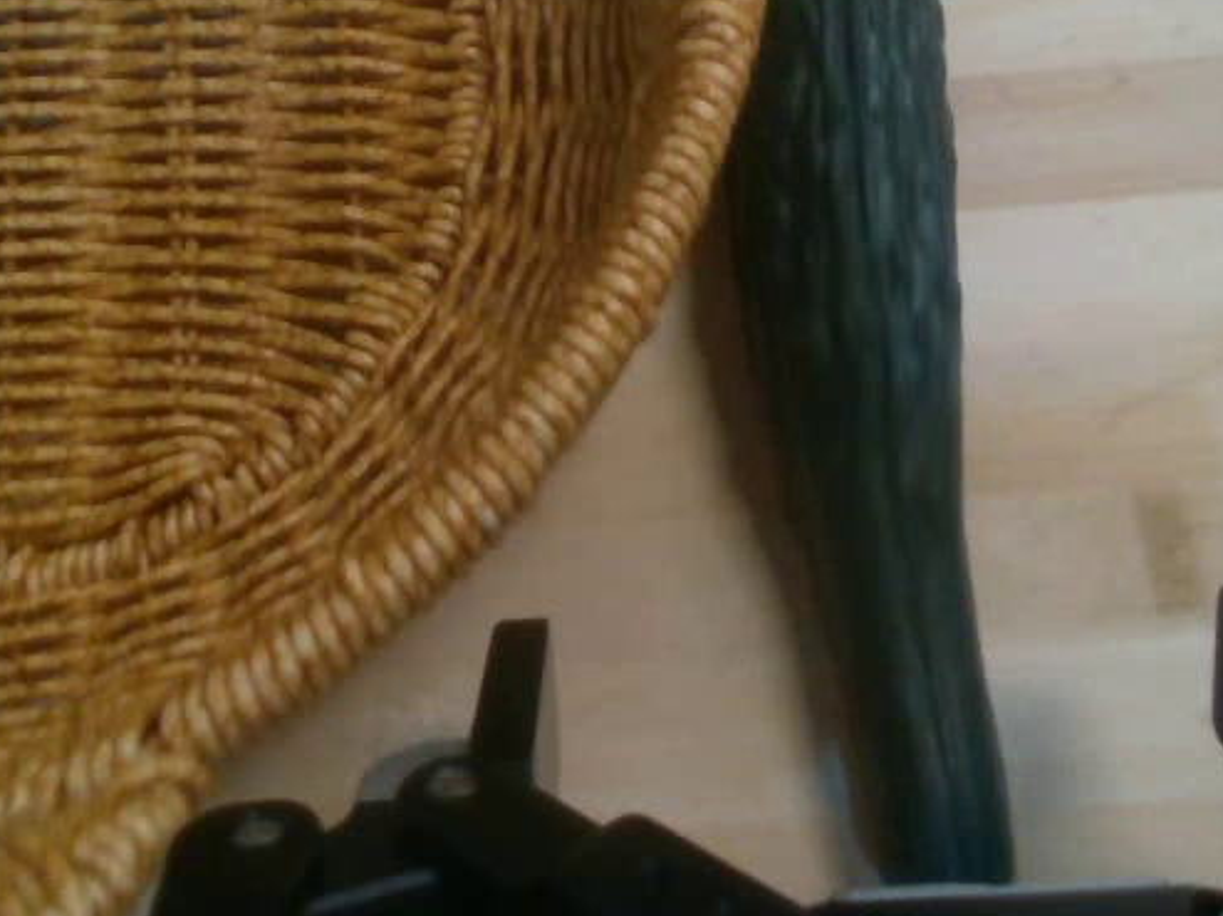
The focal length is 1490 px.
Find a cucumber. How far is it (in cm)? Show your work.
Position in the image: (875, 377)
Edge pixels: (751, 356), (958, 339)
Apparent size = √((958 - 751)² + (356 - 339)²) = 208 px
True size ≈ 3.1 cm
Depth = focal length · true size / apparent size = 1490 · 3.1 / 208 = 22.2 cm
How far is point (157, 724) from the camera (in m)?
0.169
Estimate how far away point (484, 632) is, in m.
0.232
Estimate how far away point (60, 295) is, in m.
0.248
